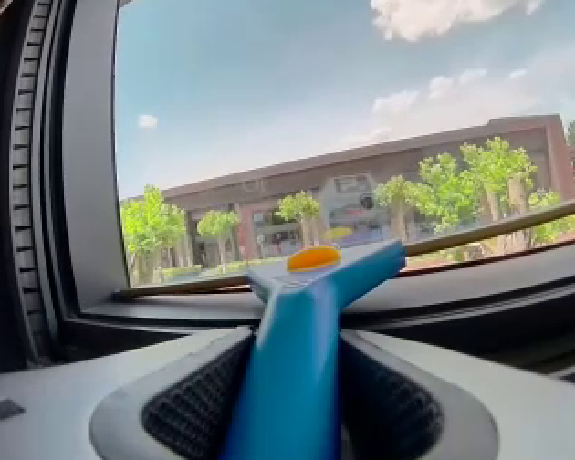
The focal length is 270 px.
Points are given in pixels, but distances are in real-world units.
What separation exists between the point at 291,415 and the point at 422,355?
4.3cm

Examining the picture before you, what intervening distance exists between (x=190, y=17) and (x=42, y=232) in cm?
33.2

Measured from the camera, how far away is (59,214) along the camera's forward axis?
17.2cm

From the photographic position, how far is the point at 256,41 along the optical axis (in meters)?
0.30

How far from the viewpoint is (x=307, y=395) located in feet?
0.27

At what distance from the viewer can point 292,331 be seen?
0.10m

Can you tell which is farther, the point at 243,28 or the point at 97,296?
the point at 243,28

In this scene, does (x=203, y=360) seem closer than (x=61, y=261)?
Yes

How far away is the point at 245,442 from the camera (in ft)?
0.23

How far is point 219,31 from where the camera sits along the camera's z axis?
0.30 m

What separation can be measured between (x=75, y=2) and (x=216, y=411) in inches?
12.48

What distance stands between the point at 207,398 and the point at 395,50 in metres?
0.37

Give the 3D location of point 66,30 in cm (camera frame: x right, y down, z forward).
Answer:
(-19.1, -16.3, 15.8)

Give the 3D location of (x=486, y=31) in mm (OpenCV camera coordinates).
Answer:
(255, -245, 245)

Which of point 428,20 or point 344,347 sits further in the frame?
point 428,20

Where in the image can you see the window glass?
[415,92]

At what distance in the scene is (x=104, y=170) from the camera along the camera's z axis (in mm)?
210

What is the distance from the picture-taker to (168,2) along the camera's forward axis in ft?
0.97
